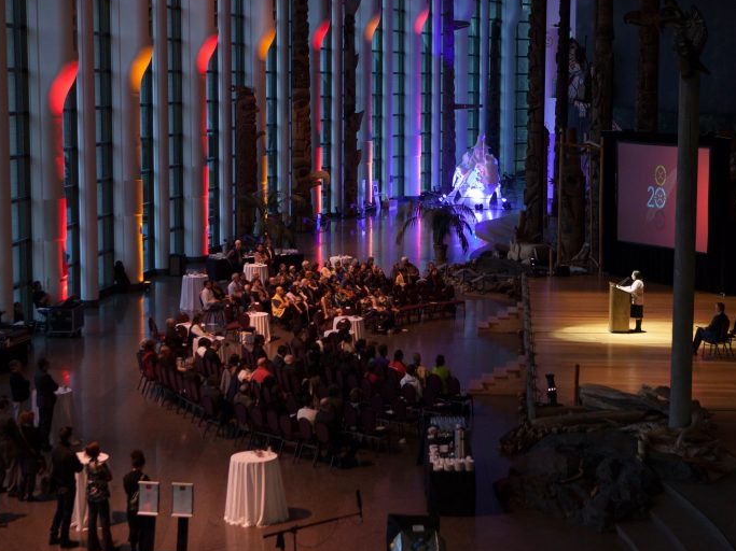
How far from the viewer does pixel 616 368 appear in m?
16.9

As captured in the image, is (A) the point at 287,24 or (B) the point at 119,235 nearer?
(B) the point at 119,235

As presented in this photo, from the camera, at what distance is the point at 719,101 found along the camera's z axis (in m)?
27.8

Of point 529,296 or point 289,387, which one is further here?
point 529,296

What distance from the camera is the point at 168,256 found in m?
28.6

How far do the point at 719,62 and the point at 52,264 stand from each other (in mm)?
15081

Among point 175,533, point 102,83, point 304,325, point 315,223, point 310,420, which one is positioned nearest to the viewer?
point 175,533

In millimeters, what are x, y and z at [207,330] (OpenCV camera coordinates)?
(-2654, 916, 21194)

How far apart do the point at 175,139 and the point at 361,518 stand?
19075 mm

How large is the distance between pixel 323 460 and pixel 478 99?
35.9 meters

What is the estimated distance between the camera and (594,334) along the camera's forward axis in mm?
19452

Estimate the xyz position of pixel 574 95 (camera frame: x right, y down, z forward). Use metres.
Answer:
(6.42, -5.60, 39.42)

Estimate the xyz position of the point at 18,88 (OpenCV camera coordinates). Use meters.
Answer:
(-6.01, -3.22, 22.04)

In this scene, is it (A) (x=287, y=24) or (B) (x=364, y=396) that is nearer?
(B) (x=364, y=396)

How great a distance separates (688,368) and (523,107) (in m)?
38.0

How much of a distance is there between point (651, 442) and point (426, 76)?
3415cm

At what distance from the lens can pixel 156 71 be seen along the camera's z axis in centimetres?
2756

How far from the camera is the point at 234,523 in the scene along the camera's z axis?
12.5m

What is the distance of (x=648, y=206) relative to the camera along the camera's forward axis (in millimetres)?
24175

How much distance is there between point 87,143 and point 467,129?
87.2 ft

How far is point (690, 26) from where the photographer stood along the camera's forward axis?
13628 millimetres

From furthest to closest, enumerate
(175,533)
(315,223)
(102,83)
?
(315,223)
(102,83)
(175,533)

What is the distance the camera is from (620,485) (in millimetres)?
12451
